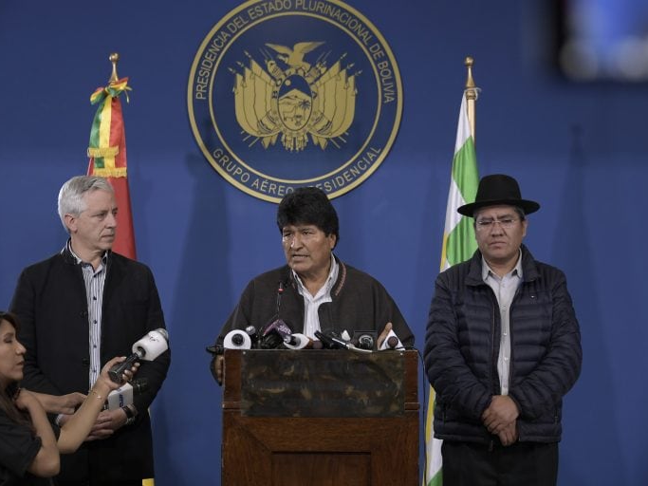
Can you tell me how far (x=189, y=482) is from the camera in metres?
8.70

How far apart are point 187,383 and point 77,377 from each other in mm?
2776

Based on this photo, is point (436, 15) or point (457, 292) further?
point (436, 15)

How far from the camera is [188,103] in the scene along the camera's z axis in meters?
8.68

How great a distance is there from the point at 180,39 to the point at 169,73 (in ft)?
0.56

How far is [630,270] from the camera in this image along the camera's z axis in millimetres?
8801

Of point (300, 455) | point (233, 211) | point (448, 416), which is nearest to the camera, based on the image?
point (300, 455)

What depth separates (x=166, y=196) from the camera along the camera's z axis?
28.6 feet

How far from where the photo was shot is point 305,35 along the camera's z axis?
344 inches

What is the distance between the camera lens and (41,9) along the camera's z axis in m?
8.76

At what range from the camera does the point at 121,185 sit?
7.89 m

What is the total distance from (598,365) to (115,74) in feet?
8.79

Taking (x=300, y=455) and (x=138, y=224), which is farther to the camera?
(x=138, y=224)

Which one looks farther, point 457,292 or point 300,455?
point 457,292

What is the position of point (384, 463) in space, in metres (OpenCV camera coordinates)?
(0.14, 0.52, 4.35)

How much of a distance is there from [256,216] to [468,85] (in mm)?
1270

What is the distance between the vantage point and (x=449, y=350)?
577 centimetres

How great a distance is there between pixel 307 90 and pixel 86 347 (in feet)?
10.2

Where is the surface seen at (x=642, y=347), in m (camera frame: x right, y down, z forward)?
(1.50, 0.49, 8.77)

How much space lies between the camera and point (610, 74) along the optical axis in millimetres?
8855

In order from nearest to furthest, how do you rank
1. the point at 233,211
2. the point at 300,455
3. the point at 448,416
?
the point at 300,455 < the point at 448,416 < the point at 233,211

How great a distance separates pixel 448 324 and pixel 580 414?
3028mm

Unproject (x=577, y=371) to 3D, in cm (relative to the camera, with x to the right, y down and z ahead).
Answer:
(78, 40, 576)
